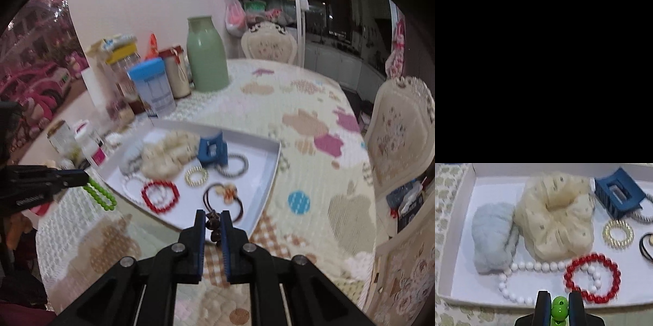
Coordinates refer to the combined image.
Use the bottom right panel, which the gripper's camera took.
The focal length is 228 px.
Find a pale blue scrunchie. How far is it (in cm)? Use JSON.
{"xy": [493, 240], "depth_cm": 23.8}
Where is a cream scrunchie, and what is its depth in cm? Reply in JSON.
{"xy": [556, 216], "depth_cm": 26.9}
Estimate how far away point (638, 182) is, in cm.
34.9
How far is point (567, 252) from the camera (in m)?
0.26
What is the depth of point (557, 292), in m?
0.25
